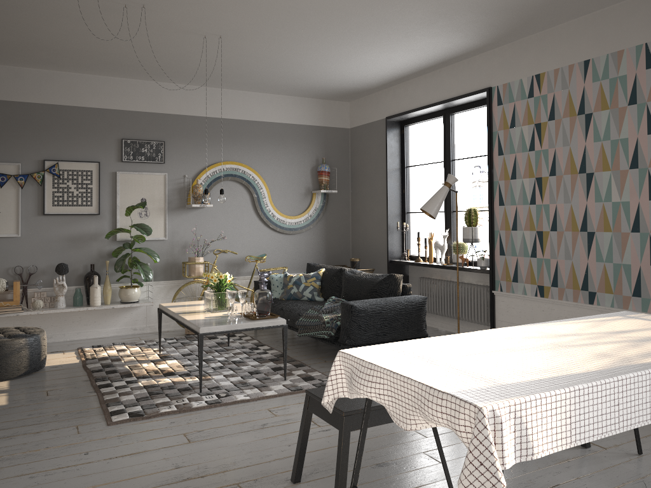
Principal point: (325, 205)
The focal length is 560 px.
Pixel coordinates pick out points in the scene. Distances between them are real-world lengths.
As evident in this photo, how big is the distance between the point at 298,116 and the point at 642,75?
14.5 ft

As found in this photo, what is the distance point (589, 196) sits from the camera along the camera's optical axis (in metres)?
4.66

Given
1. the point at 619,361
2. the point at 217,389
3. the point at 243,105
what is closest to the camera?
the point at 619,361

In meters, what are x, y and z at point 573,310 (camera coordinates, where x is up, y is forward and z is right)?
(-0.89, 4.77, 2.11)

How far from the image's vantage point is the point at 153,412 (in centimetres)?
378

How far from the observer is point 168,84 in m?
6.86

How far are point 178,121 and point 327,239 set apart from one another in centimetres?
255

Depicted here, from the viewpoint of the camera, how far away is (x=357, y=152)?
7874 millimetres

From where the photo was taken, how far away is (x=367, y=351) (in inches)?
88.5

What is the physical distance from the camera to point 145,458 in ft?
10.2

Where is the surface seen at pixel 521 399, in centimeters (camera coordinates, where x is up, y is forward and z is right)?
(-56, 163, 57)

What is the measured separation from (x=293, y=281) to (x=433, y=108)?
2.56 metres

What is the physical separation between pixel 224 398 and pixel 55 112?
3.98m

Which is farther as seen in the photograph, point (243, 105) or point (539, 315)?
point (243, 105)

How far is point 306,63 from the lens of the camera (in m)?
6.07

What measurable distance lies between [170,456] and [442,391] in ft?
6.76

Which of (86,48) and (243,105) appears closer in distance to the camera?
(86,48)

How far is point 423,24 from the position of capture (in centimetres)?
487

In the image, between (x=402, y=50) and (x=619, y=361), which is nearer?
(x=619, y=361)

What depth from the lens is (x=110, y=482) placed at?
2821mm

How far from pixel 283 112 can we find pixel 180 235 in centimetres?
214

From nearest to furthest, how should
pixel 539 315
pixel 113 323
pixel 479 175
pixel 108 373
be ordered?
pixel 108 373 → pixel 539 315 → pixel 113 323 → pixel 479 175

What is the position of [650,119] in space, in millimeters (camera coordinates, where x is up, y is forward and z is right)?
(641, 4201, 2429)
